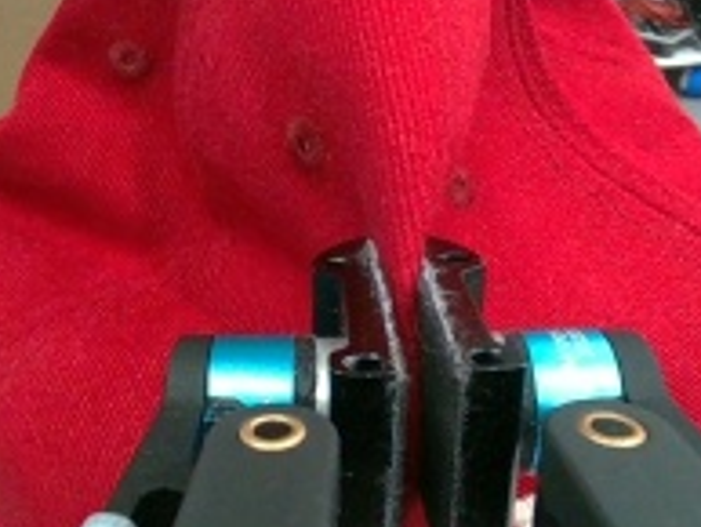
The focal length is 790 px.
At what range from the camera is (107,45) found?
0.489 ft

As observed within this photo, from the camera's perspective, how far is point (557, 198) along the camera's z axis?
135mm

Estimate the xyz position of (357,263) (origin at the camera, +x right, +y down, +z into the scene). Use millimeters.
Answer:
(1, 0, 102)

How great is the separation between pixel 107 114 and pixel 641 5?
2.97 meters

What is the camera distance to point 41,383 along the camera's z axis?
11.9 centimetres

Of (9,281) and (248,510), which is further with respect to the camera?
(9,281)

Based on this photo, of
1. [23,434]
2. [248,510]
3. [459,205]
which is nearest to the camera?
[248,510]

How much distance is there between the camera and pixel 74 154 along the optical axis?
5.75 inches

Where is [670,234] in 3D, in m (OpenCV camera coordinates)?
(0.052, -0.005, 0.131)

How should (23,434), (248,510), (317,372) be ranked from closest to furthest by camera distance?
(248,510) → (317,372) → (23,434)

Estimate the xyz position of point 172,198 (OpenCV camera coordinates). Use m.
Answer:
(-0.033, -0.012, 0.146)

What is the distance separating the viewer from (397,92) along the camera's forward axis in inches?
4.11

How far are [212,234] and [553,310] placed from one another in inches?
2.38

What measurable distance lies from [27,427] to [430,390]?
6.4 centimetres

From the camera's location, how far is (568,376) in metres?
0.08

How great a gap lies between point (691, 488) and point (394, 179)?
2.15 inches

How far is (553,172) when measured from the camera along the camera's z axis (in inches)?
5.36

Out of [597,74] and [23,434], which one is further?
[597,74]

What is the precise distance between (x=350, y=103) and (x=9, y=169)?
7.8 cm

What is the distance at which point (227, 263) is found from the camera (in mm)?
140

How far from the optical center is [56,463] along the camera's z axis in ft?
0.37

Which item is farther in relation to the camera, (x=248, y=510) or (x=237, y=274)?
(x=237, y=274)
